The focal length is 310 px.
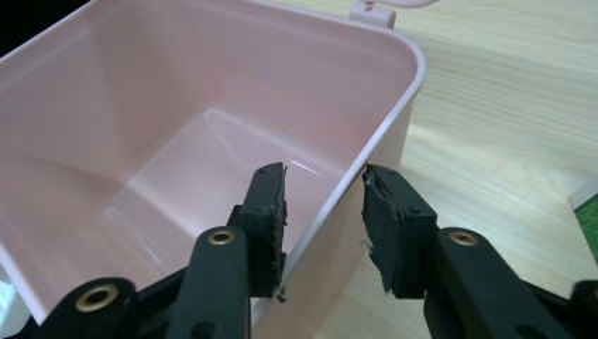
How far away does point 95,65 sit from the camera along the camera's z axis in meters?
0.217

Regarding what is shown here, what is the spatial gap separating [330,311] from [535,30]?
0.324 m

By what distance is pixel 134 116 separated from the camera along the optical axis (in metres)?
0.257

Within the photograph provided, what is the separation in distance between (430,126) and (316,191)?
111 millimetres

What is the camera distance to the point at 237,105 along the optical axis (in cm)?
28.5

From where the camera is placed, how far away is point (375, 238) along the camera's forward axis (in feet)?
0.285

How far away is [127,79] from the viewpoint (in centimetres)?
23.9

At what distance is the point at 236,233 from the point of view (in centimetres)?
6.9

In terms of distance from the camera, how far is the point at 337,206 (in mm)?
90

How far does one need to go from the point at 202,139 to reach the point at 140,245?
0.351 feet

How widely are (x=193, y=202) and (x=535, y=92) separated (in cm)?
30.1

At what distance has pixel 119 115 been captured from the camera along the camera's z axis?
24.6 cm

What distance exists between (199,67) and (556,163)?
29.0 centimetres

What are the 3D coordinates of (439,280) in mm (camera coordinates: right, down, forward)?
(31, 24, 67)

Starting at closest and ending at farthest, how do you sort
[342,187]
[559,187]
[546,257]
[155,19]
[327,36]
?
[342,187] < [327,36] < [546,257] < [559,187] < [155,19]

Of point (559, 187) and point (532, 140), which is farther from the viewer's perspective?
point (532, 140)

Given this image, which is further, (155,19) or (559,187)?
(155,19)

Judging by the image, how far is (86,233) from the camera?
0.250m

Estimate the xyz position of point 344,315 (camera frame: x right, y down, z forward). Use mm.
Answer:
(29, 92, 191)

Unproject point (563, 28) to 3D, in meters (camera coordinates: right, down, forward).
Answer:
(0.252, -0.133, 0.291)

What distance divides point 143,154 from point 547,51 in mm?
381

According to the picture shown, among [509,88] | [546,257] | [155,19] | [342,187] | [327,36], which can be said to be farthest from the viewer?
[509,88]
